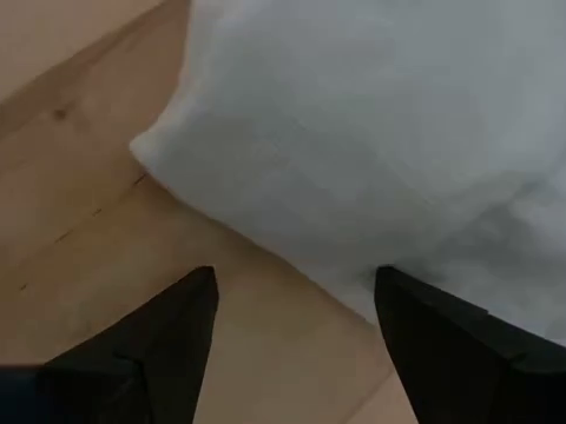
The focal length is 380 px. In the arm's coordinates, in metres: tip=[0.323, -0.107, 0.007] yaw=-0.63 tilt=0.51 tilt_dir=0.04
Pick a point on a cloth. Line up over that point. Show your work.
Cloth: pixel (392, 131)
Going straight down, the gripper lands at: (288, 277)
Gap right in the image ≈ 0.016 m
Gap up in the image ≈ 0.041 m
Image right, in the arm's axes = (cos(yaw), sin(yaw)) = (cos(-0.63), sin(-0.63)) = (0.808, -0.589)
Image up, in the arm's axes = (-sin(yaw), cos(yaw)) = (0.589, 0.808)
Move = gap right · image right + gap up · image up = 0.016 · (0.808, -0.589) + 0.041 · (0.589, 0.808) = (0.037, 0.024) m
Goal = tip + move = (0.323, -0.107) + (0.037, 0.024) = (0.360, -0.083) m
Distance to move = √(0.037² + 0.024²) = 0.044 m
Lined up before the move (within 0.02 m)? 0.044 ≥ 0.02, so no
